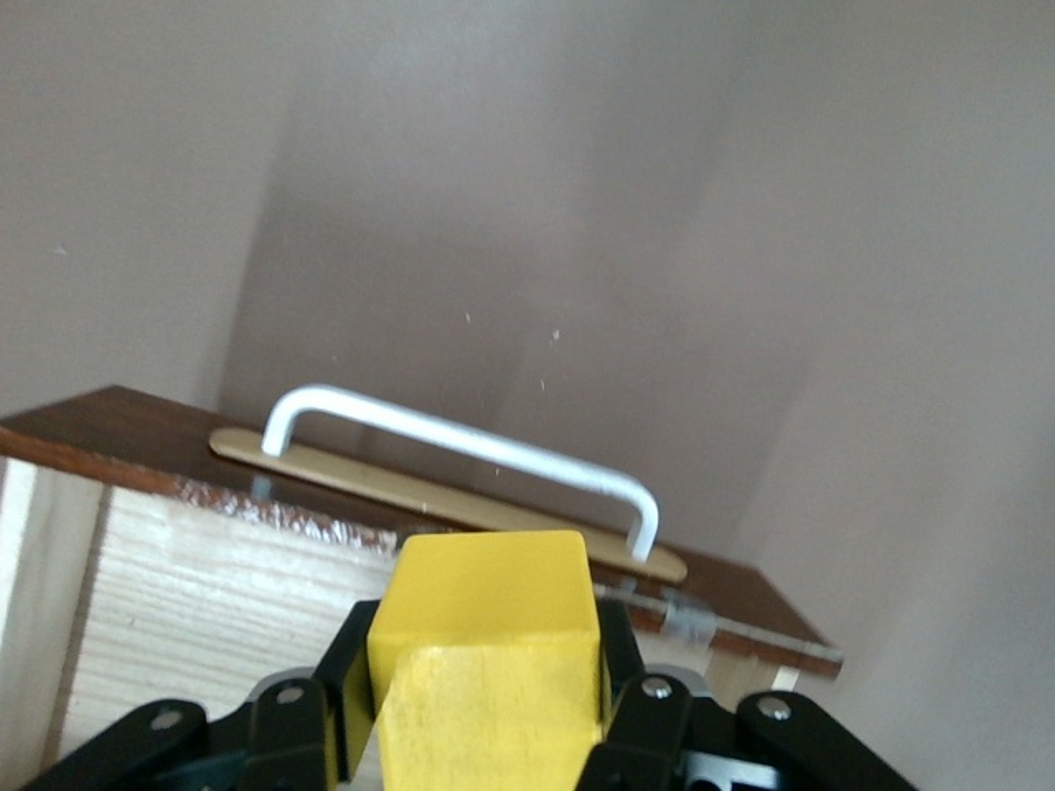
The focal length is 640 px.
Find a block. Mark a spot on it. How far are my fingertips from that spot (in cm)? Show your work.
Where the fingertips would meet: pixel (489, 630), depth ≈ 16.4 cm
Block: pixel (482, 661), depth ≈ 13.4 cm
Forward = object depth − fingertip depth = 13.4 − 16.4 = -3.0 cm
Right of the fingertips ≈ 0.0 cm
Down from the fingertips ≈ -0.4 cm
Total distance = √(forward² + right² + down²) = √((-3.0)² + 0.0² + (-0.4)²) = 3.0 cm
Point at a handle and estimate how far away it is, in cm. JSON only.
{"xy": [464, 447], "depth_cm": 26.0}
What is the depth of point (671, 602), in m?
0.25
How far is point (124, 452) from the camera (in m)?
0.22
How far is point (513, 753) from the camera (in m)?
0.14
